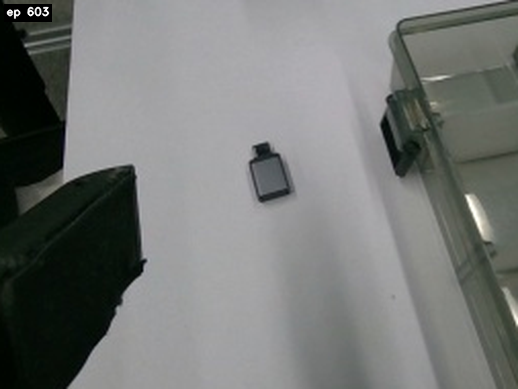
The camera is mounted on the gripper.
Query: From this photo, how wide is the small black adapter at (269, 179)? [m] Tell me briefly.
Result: I'd estimate 0.016 m.
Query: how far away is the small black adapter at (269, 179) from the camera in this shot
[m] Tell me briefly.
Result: The small black adapter at (269, 179) sits about 0.192 m away.
